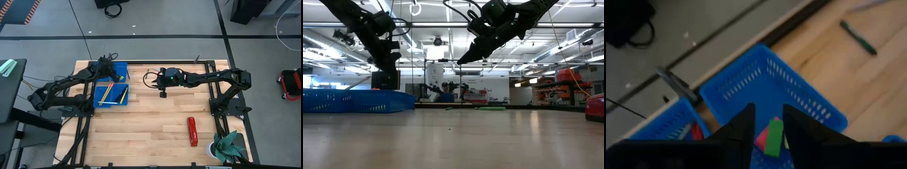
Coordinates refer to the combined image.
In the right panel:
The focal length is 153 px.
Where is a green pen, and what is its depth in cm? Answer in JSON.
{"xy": [859, 38], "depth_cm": 26.2}
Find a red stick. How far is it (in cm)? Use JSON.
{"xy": [695, 132], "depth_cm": 22.8}
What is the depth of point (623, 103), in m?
1.324
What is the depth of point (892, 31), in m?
0.259
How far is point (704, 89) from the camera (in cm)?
20.4
